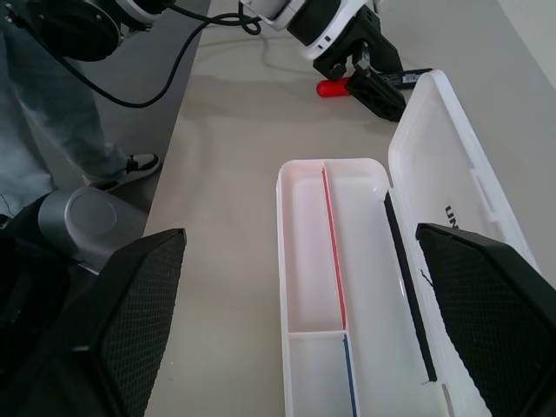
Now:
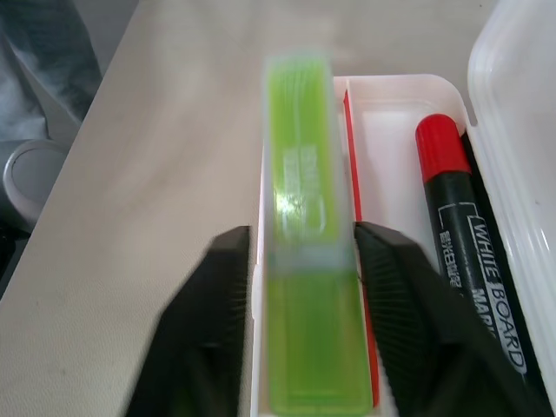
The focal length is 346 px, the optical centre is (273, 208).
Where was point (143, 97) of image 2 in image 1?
[202, 167]
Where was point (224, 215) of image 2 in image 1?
[262, 238]
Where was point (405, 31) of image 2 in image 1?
[360, 125]
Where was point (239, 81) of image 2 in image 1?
[262, 157]
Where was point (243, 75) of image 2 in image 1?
[264, 153]
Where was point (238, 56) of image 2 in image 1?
[260, 140]
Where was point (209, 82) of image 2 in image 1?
[243, 157]
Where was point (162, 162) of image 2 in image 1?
[220, 208]
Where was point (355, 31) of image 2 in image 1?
[331, 125]
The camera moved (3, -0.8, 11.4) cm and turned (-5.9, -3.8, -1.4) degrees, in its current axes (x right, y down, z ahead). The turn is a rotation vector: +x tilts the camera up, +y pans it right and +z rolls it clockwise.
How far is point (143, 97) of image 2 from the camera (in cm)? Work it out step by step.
Match in image 1: (202, 167)
Lens distortion: small
Corrected for the turn = (202, 167) rotated by (5.9, 3.8, 1.4) degrees = (226, 129)
Disparity in x = 226 − 143 = 83 px
Pixels from centre = 226 − 273 = -47 px
Depth = (focal length × move right − pixels from centre × move ahead) / disparity = (346 × 3 − (-47) × 11.4) / 83 = (1038 − (-535.8)) / 83 = 1573.8 / 83 = 19.0 cm
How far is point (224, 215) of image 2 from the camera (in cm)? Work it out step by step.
Match in image 1: (262, 238)
Lens distortion: small
Corrected for the turn = (262, 238) rotated by (5.9, 3.8, 1.4) degrees = (285, 202)
Disparity in x = 285 − 224 = 61 px
Pixels from centre = 285 − 273 = 12 px
Depth = (focal length × move right − pixels from centre × move ahead) / disparity = (346 × 3 − 12 × 11.4) / 61 = (1038 − 136.8) / 61 = 901.2 / 61 = 14.8 cm
